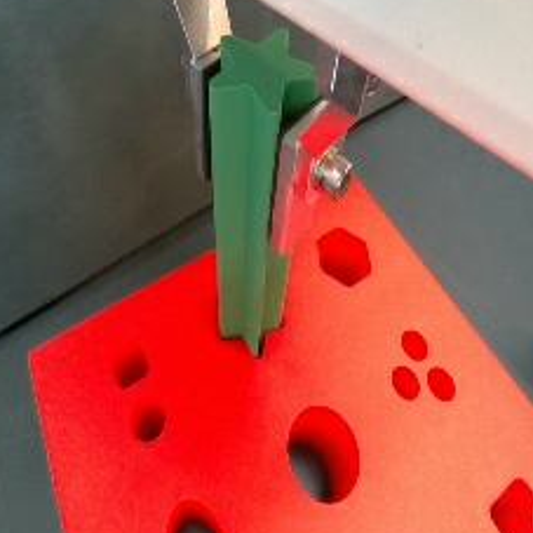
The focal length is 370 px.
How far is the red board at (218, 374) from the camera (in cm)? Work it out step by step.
Actual size: about 25.8 cm
Edge pixels: (34, 374), (505, 374)
Size in pixels = 505 - 34 = 471 px
Depth = focal length * actual size / size in pixels = 370 * 25.8 / 471 = 20.3 cm
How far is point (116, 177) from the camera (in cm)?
27.5
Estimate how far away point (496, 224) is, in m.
0.324
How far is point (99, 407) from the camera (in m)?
0.187
